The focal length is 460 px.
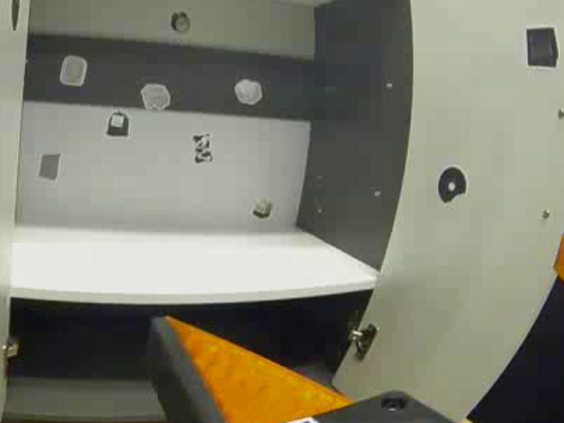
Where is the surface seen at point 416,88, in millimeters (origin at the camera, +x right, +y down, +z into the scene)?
(193, -161, 562)

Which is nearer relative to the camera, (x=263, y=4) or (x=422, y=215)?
(x=422, y=215)

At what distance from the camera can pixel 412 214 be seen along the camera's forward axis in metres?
0.575

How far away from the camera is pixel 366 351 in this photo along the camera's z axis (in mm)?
592

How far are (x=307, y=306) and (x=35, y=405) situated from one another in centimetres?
45.3

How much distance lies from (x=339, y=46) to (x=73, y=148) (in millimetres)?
492

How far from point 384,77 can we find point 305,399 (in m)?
0.598

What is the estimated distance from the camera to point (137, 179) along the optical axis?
69.8 cm

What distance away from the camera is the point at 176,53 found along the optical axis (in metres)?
0.680

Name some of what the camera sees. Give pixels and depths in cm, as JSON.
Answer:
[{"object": "white shoe cabinet", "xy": [186, 263], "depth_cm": 53.7}]

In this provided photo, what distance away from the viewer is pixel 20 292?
37.0 cm

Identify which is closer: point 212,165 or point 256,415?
point 256,415

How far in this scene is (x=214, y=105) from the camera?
0.735 m

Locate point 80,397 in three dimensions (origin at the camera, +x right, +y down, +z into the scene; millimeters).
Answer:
(-204, 262, 461)

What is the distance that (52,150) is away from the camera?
61.4cm

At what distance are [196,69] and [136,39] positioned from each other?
0.381ft

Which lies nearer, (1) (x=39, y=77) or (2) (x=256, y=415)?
(2) (x=256, y=415)

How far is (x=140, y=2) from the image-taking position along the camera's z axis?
2.057ft
